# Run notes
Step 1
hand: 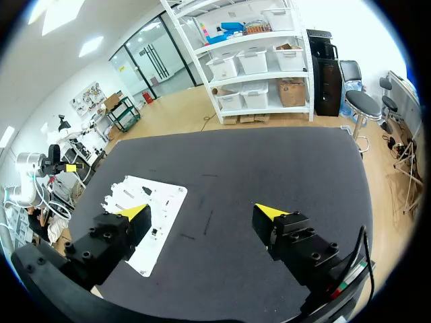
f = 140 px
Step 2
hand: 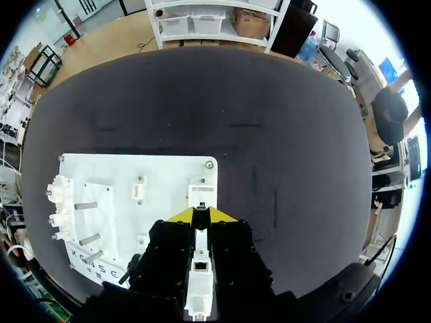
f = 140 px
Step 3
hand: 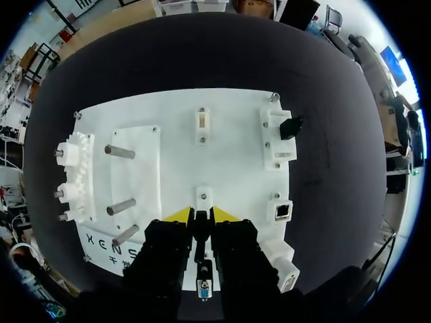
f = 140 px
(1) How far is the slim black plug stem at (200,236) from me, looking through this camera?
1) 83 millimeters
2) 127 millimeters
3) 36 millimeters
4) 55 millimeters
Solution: 1)
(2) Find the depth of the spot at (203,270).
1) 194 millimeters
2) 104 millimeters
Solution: 2)
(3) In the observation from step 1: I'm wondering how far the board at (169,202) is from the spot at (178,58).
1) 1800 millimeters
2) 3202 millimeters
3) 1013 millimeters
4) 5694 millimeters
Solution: 2)
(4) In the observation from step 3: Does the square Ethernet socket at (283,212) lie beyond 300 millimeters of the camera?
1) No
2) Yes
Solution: 1)
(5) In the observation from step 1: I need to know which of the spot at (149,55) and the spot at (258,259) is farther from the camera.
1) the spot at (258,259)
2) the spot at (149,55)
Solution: 2)
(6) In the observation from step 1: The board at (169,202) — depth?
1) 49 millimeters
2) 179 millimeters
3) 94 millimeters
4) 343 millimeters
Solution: 4)
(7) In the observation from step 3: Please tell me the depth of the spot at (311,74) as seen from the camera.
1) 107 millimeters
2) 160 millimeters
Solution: 2)
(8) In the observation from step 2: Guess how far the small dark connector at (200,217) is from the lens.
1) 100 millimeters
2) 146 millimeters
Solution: 1)
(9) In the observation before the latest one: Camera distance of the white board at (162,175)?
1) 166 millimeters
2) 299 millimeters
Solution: 1)
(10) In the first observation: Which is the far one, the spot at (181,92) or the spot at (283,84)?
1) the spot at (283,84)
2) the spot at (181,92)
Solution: 2)
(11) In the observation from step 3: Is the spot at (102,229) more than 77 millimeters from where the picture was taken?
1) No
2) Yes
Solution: 2)
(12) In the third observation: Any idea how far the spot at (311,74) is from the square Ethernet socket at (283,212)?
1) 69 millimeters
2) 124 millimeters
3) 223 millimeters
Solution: 3)
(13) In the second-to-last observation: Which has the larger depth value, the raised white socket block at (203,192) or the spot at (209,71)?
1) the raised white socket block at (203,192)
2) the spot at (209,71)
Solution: 2)
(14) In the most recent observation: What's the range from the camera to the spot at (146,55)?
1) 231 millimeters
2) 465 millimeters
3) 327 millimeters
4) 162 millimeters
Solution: 4)
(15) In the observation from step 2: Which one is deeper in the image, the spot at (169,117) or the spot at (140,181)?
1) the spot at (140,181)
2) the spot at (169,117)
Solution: 2)
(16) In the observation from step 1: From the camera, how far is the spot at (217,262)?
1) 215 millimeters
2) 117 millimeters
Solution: 1)
